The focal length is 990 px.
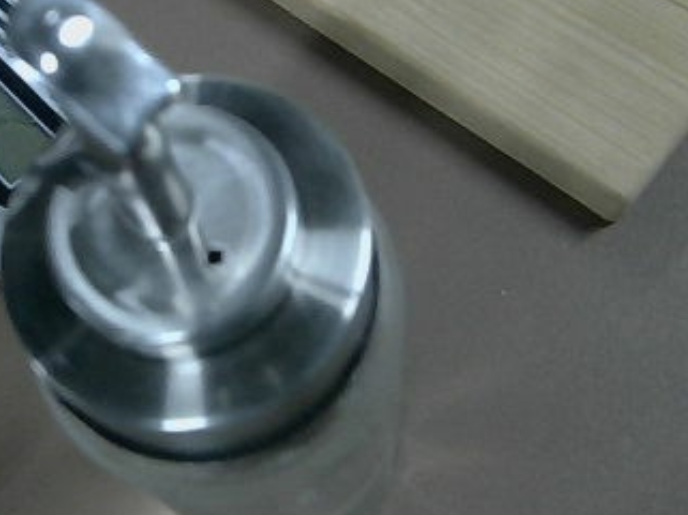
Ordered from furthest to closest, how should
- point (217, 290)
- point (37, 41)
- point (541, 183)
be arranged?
point (541, 183), point (217, 290), point (37, 41)

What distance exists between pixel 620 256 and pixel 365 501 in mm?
113

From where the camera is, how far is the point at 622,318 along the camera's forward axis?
29.6 cm

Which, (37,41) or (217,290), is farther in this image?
(217,290)

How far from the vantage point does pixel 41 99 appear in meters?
0.301

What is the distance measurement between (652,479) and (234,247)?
0.639 feet

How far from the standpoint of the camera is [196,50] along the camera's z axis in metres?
0.329

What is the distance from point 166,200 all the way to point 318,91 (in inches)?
8.39

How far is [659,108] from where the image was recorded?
29.8 centimetres

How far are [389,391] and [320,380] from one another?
0.059 m

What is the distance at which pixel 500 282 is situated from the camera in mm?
300

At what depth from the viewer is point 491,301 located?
29.8 cm

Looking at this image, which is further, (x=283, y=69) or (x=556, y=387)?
(x=283, y=69)

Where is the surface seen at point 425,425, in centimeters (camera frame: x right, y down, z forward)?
(2.2, 4.7, 28.7)

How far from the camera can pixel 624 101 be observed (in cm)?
29.9

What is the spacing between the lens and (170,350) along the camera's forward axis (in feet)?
0.400

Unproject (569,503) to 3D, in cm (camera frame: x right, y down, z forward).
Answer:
(5.9, 6.5, 28.0)

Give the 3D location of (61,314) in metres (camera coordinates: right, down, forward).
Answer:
(-0.036, 0.007, 0.123)

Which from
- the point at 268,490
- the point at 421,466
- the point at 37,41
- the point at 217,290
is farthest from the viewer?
the point at 421,466

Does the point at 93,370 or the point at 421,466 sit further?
the point at 421,466

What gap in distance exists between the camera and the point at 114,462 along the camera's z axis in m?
0.143

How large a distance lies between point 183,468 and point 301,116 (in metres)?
0.051
